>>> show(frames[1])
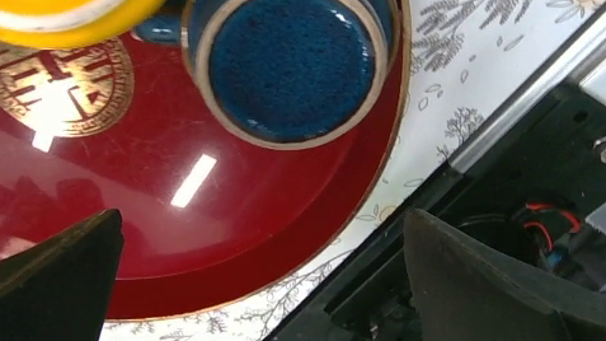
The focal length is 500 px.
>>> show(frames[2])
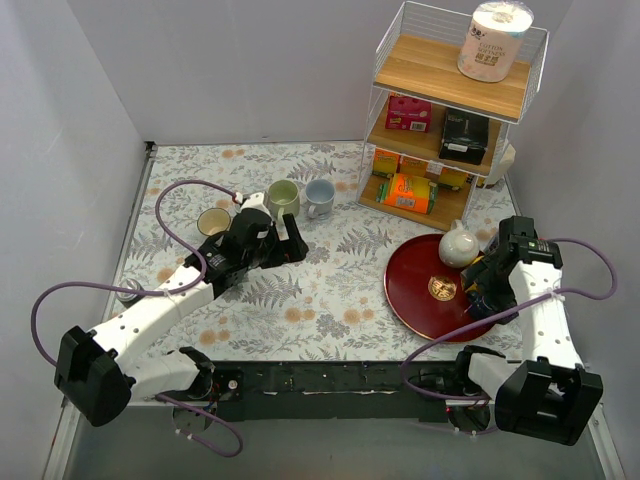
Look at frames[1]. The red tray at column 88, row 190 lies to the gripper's left.
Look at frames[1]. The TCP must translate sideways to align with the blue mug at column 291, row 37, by 0.8cm right.
